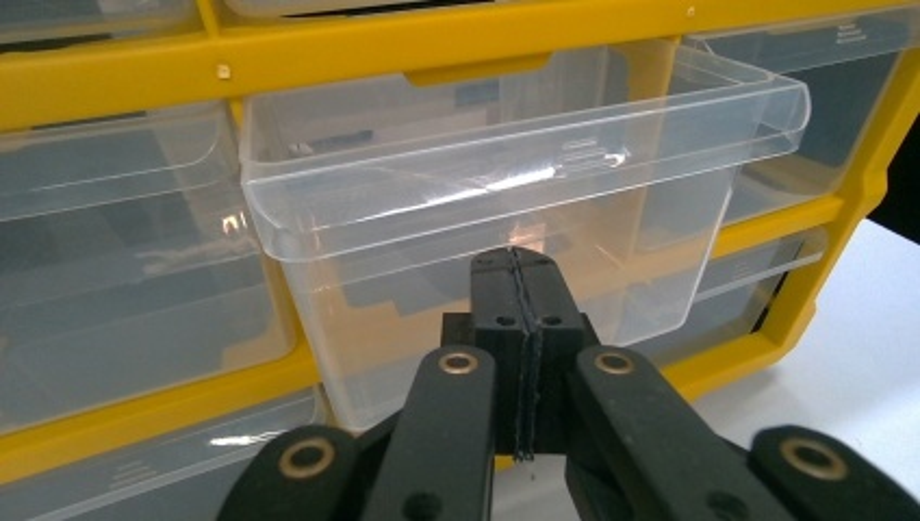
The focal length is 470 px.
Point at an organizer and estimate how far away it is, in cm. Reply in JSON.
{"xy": [163, 478], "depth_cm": 14.7}
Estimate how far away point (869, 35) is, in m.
0.16
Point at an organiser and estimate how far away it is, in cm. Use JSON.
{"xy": [139, 313], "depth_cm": 12.5}
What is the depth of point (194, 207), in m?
0.11
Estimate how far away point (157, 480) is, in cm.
14.7
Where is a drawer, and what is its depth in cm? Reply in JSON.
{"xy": [743, 276], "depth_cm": 21.5}
